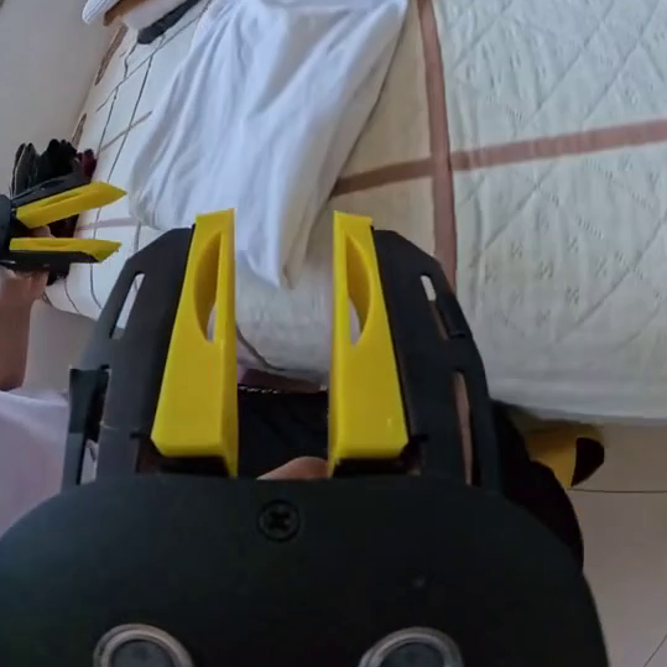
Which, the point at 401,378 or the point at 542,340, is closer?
the point at 401,378

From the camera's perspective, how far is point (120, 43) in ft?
2.324

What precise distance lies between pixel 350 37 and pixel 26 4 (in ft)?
4.794

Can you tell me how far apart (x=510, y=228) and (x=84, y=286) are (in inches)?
26.48

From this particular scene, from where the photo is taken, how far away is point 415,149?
0.628 ft

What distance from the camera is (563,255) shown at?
0.492 feet

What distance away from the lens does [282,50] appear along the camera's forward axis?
23.1 cm

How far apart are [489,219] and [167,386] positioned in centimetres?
16.8

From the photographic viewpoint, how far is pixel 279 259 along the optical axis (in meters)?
0.224

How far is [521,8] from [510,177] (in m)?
0.121

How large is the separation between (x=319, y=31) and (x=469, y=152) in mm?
179

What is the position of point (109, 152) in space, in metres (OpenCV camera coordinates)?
(-0.455, -0.354, 0.542)

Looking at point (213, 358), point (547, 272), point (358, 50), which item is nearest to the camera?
point (213, 358)

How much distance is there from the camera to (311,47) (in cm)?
22.3

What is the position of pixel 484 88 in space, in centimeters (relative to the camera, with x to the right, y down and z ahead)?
(9.4, -13.6, 16.0)

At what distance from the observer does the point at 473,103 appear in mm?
165

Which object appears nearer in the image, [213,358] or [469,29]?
[213,358]

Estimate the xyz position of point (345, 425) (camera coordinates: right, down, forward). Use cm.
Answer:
(0.3, 1.8, 6.9)

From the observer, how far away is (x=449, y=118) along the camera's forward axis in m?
0.176

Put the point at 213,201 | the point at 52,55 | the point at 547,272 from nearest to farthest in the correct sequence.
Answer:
the point at 547,272
the point at 213,201
the point at 52,55

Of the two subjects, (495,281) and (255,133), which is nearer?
(495,281)

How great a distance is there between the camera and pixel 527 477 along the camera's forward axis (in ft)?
0.761
